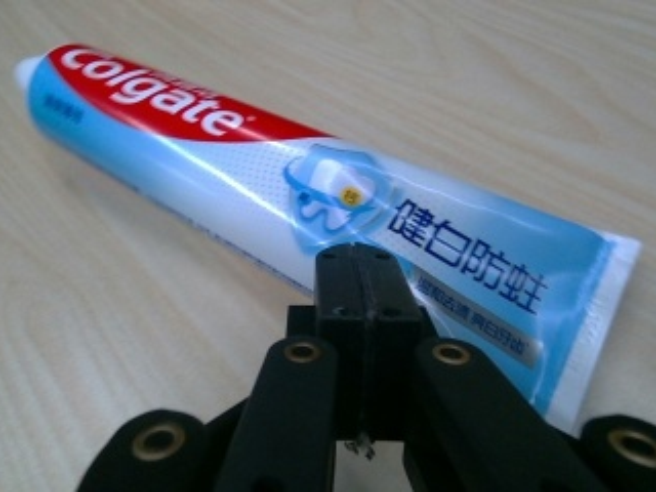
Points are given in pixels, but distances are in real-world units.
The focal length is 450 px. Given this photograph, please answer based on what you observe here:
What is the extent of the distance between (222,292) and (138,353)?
0.099ft

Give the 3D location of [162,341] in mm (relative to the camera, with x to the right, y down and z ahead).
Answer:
(-49, 28, 129)

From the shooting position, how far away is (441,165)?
0.149m

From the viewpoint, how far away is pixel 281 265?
12.0 cm

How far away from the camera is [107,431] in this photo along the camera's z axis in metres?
0.118

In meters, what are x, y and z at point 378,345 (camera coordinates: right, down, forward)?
(0.008, 0.017, 0.075)

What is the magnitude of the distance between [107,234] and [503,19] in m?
0.173

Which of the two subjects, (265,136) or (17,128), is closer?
(265,136)

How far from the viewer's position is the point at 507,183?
143 millimetres

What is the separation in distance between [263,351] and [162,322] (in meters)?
0.033

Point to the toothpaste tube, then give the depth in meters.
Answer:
(283, 179), 0.117 meters

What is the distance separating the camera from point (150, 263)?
14.3 centimetres

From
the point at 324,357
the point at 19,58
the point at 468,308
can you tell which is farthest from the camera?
the point at 19,58

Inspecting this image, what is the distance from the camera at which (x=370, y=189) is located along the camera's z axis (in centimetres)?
10.2

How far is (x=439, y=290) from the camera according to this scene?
9.8 centimetres

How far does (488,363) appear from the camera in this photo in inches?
2.72

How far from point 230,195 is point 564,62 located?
5.19 inches

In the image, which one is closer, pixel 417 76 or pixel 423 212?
pixel 423 212
